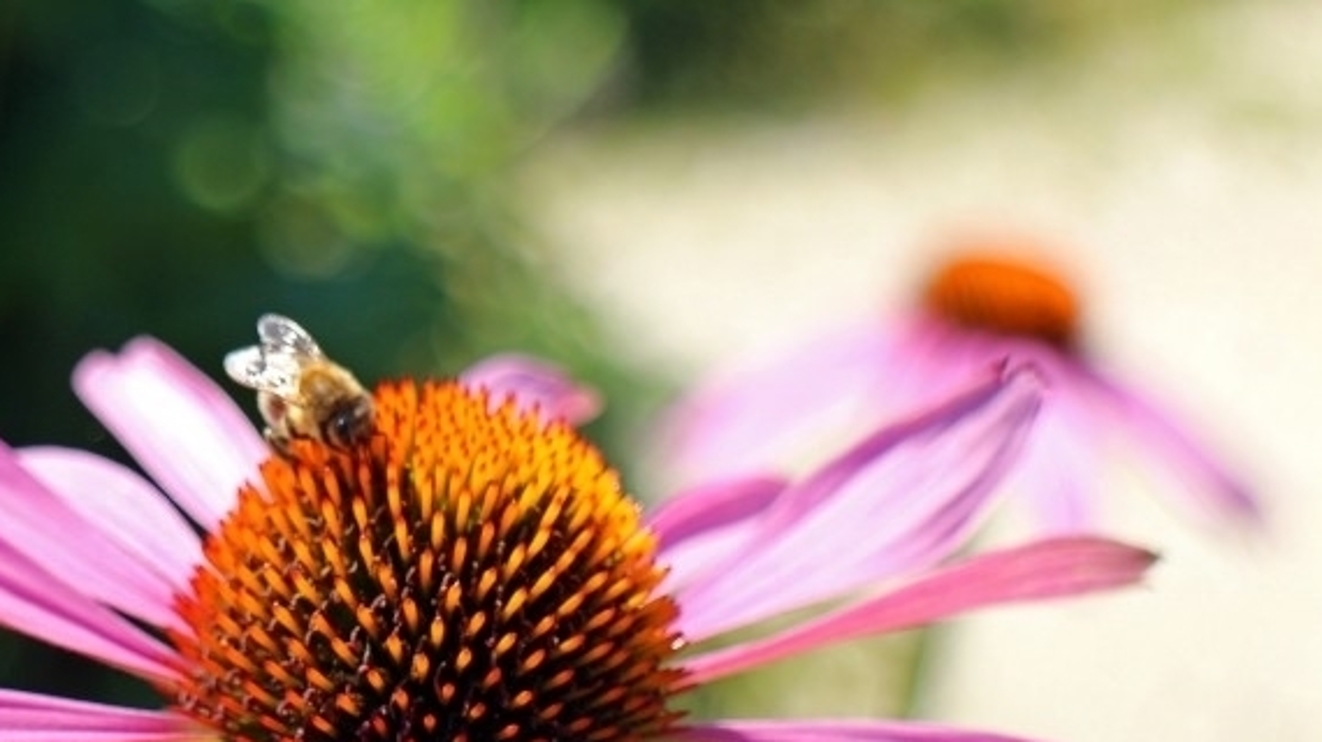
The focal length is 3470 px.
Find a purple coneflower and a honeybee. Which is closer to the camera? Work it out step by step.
Purple coneflower: pixel (952, 362), depth ≈ 48.6 cm
Honeybee: pixel (300, 388), depth ≈ 27.3 cm
Comparison: 27.3 < 48.6
Closer to the camera: honeybee
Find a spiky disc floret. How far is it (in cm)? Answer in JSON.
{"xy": [432, 620], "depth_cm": 26.4}
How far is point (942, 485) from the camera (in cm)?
28.2
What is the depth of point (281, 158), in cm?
52.3
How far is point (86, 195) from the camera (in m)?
0.49
